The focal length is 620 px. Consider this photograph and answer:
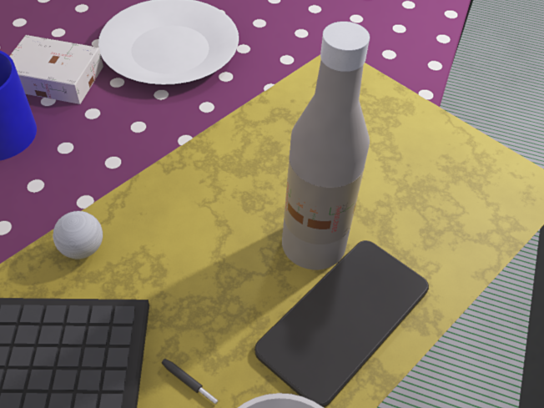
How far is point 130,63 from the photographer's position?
0.729 metres

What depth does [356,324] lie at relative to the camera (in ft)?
1.720

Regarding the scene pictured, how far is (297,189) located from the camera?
496 millimetres

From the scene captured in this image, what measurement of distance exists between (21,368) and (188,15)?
48.6 cm

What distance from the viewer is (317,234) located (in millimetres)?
525

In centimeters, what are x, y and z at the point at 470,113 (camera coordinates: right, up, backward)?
(52.3, 23.8, -166.7)

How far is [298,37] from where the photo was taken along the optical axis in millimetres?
785

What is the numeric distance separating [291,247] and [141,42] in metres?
0.359

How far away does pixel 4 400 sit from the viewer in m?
0.463

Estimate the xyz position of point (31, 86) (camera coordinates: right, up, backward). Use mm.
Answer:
(-267, 131, -689)

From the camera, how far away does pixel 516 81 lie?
1.757 metres

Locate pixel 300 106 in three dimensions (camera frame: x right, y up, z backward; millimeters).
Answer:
(32, 110, -704)

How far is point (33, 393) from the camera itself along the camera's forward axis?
1.531 ft

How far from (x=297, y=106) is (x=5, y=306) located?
37.0 cm

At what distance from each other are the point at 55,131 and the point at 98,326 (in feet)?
0.846

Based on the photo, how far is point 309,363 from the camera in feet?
1.643

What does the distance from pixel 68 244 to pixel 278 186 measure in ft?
0.693
